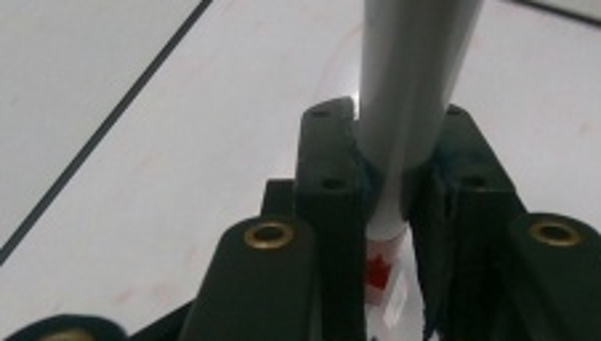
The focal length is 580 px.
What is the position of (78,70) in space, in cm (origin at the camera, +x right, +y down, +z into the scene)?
(-7.3, -3.3, 19.9)

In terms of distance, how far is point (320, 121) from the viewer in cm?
10.2

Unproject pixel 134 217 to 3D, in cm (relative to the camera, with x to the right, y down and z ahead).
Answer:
(-4.6, 1.3, 16.5)

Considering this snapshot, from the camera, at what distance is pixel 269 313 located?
0.207ft

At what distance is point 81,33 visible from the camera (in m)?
0.21

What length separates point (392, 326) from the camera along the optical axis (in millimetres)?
137

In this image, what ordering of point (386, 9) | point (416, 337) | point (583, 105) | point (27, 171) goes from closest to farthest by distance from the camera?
point (386, 9) → point (416, 337) → point (583, 105) → point (27, 171)

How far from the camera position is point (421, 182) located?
0.310ft

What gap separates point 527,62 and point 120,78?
129 millimetres

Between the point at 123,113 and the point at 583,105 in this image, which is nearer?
the point at 583,105

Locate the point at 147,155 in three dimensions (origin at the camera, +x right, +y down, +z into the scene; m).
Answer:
(-0.045, -0.004, 0.174)

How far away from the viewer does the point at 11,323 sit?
15.5cm

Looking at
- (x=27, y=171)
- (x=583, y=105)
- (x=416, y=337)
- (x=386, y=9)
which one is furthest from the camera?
(x=27, y=171)

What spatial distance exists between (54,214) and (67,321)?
111 mm

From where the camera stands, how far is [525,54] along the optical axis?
0.557 feet

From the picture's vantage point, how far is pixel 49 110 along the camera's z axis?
0.19 metres

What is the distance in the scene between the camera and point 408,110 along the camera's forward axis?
0.08 m

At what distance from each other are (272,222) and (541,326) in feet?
0.12

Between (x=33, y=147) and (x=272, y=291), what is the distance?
145 mm

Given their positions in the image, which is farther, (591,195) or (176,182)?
(176,182)

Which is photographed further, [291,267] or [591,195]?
[591,195]

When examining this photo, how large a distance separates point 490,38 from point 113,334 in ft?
0.48

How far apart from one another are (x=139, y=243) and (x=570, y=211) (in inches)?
4.52
